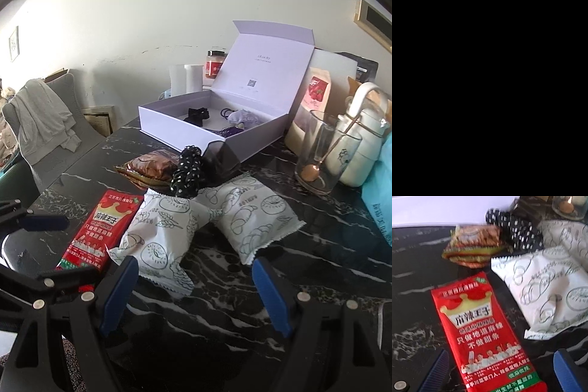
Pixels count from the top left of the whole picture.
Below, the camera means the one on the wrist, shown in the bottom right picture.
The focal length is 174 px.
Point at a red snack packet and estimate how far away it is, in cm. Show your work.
Pixel: (487, 342)
Edges: (454, 359), (516, 336)
Size in pixels = √((516 − 454)² + (359 − 336)²) = 66 px
Physical size ≈ 5.5 cm
Distance from the camera = focal length × physical size / size in pixels = 174 × 5.5 / 66 = 14.5 cm
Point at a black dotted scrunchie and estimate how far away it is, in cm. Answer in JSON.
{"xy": [518, 228], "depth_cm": 18.4}
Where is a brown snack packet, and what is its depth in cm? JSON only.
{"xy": [475, 243], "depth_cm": 16.3}
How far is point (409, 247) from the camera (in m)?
0.219
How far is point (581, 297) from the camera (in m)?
0.138
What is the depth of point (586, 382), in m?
0.075
